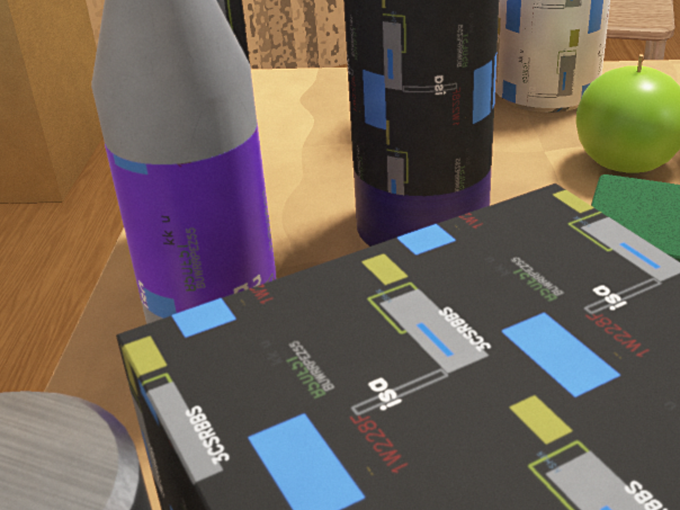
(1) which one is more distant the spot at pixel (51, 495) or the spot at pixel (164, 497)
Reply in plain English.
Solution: Looks like the spot at pixel (164, 497).
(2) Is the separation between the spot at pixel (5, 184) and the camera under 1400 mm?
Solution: nope
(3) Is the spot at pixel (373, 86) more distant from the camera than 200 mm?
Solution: yep
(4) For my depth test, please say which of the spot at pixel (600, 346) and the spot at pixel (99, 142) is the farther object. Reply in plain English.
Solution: Farther: the spot at pixel (99, 142)
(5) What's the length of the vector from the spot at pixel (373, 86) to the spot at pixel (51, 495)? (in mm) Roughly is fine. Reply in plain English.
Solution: Best guess: 270 mm.
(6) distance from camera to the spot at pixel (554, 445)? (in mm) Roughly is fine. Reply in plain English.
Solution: The spot at pixel (554, 445) sits about 235 mm away.
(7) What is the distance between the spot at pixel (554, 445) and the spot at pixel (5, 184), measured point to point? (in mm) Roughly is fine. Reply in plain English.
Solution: My estimate is 2367 mm.
